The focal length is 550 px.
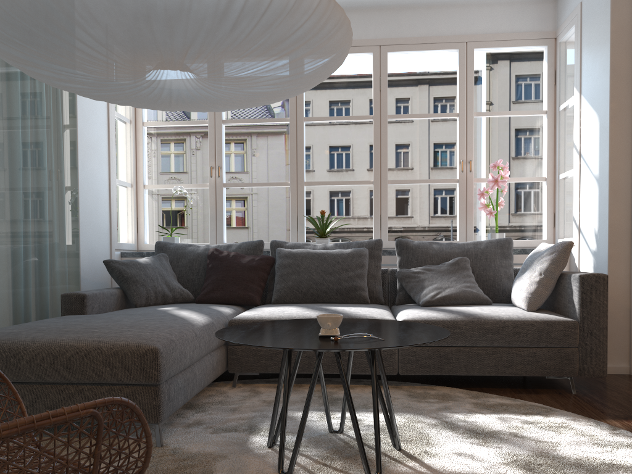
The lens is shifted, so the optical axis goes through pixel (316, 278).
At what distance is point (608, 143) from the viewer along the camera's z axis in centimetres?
342

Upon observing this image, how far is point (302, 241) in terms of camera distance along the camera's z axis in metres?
4.54

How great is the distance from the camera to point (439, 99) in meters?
55.6

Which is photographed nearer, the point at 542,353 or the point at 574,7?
the point at 542,353

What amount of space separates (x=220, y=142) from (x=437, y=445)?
3.30 metres

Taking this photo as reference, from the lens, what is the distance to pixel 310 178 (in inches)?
2387

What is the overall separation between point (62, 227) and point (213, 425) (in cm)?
191

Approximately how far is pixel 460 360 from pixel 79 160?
281 cm

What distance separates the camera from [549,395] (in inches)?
115

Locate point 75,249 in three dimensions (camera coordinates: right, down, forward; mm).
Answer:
(-1618, -195, 3675)

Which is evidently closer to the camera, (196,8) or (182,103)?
(196,8)

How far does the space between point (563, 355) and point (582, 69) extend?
2.15 m

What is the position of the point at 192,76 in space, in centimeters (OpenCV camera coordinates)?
(-51, -84, 228)

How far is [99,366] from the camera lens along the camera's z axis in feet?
6.91

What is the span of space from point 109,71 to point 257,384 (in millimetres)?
1845

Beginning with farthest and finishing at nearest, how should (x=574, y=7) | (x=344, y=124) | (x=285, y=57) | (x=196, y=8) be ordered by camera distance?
(x=344, y=124), (x=574, y=7), (x=285, y=57), (x=196, y=8)

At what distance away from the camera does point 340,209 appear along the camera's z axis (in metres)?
59.8

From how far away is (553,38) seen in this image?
170 inches

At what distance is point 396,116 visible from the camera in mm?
4459

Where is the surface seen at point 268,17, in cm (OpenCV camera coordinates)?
(-15, -85, 178)

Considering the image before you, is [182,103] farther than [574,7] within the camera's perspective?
No

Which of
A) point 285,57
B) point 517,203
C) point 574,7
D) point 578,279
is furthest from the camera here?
point 517,203

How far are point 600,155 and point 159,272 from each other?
3.01m
